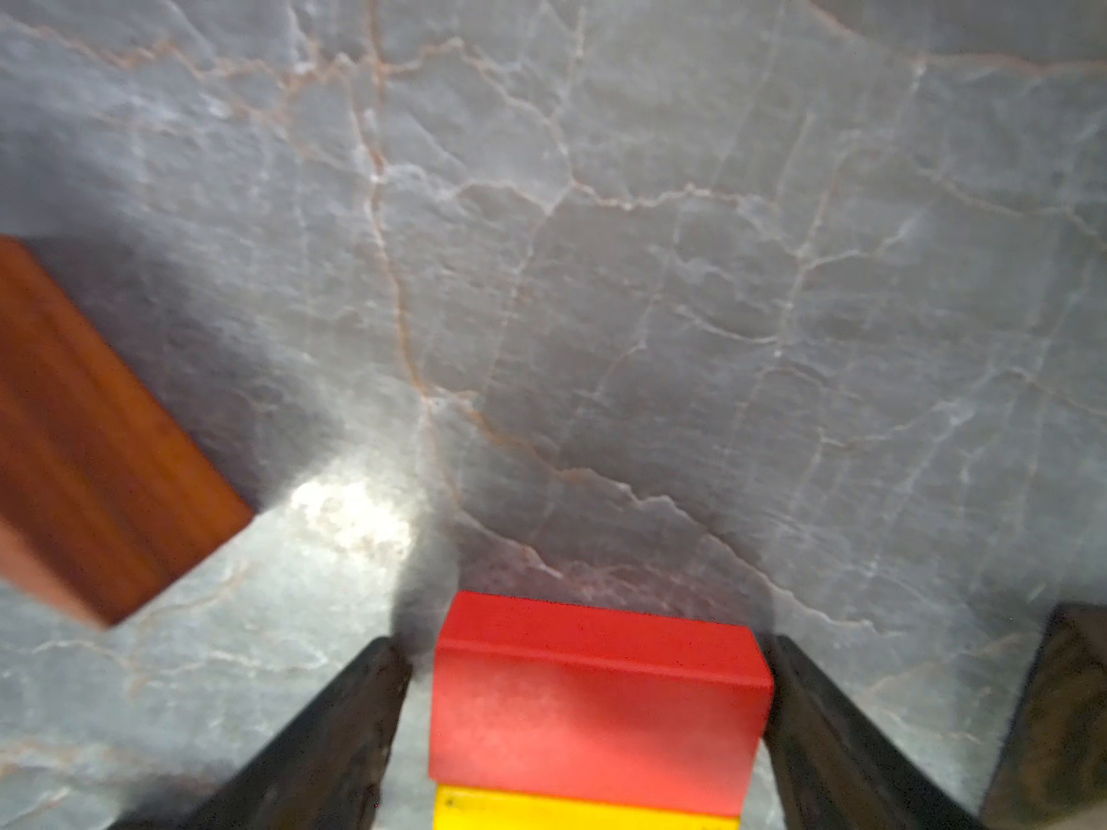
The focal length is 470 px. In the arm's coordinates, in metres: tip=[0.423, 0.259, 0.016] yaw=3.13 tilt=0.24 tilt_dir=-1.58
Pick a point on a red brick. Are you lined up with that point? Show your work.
Red brick: pixel (598, 703)
Going straight down, the gripper lands at: (574, 672)
Offset right in the picture: about 0.004 m
Offset up in the picture: about 0.006 m (measured in the arm's xy plane; from this camera angle, the point appears below the landing spot)
Picture right, in the arm's axes = (cos(yaw), sin(yaw)) = (cos(3.13), sin(3.13)) = (-1.000, 0.012)
Picture up, in the arm's axes = (-sin(yaw), cos(yaw)) = (-0.012, -1.000)
Move = offset right * picture right + offset up * picture up = 0.004 * (-1.000, 0.012) + 0.006 * (-0.012, -1.000) = (-0.004, -0.006) m
New position = tip + move = (0.423, 0.259) + (-0.004, -0.006) = (0.419, 0.253) m
Length of the move = sqrt((-0.004)^2 + (-0.006)^2) = 0.007 m
Lined up (within 0.02 m)? 0.007 < 0.02, so yes
